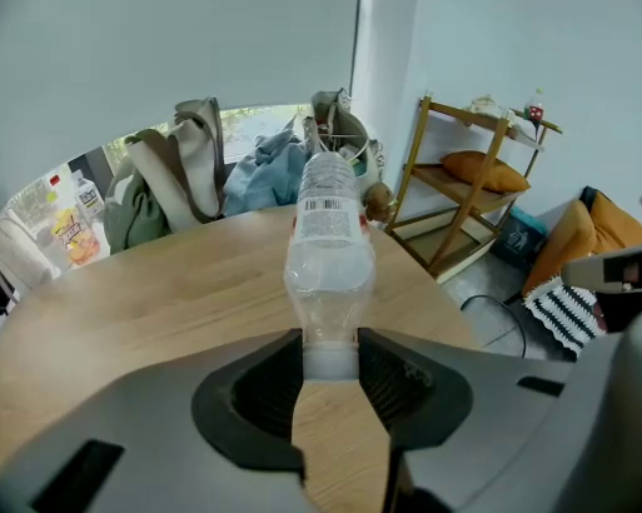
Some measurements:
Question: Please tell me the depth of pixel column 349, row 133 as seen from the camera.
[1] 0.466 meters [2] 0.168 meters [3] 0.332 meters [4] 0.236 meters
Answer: [1]

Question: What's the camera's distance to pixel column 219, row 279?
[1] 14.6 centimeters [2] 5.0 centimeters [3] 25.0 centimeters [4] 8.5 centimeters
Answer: [3]

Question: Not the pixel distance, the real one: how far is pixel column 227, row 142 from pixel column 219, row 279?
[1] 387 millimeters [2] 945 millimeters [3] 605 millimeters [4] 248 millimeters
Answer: [3]

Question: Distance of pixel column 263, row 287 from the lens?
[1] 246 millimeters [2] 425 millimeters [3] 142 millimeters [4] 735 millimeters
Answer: [1]

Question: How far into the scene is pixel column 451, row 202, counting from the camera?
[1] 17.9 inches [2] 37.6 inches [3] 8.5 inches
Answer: [2]

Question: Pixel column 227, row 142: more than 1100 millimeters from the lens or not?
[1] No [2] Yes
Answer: [1]

